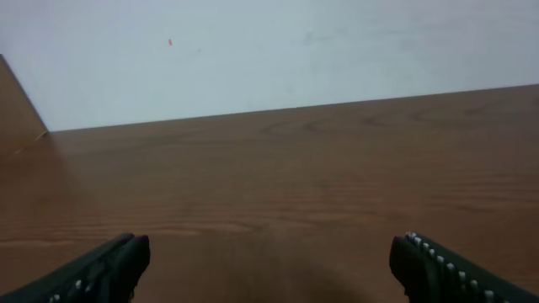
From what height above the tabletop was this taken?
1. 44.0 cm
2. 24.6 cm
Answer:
2.
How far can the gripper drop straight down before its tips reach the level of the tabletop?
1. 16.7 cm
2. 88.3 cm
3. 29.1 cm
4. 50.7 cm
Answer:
1.
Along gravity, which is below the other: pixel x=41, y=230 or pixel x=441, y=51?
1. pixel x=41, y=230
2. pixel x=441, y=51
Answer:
1.
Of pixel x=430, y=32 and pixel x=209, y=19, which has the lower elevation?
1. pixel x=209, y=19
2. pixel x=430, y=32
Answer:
2.
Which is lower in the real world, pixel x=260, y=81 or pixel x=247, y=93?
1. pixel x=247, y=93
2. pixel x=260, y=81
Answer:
1.
